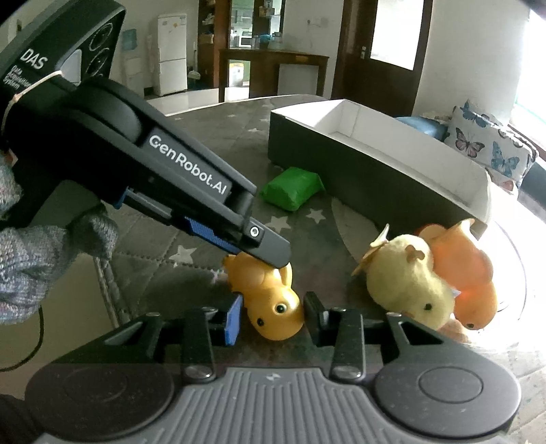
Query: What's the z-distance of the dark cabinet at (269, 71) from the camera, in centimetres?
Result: Looks like 253.8 centimetres.
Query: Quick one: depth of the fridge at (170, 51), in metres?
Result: The fridge at (170, 51) sits about 2.990 metres away.
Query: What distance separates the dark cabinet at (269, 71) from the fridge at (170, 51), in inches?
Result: Roughly 75.9 inches.
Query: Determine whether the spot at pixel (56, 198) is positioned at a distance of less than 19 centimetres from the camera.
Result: yes
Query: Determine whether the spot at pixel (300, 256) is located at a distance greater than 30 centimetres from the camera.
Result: no
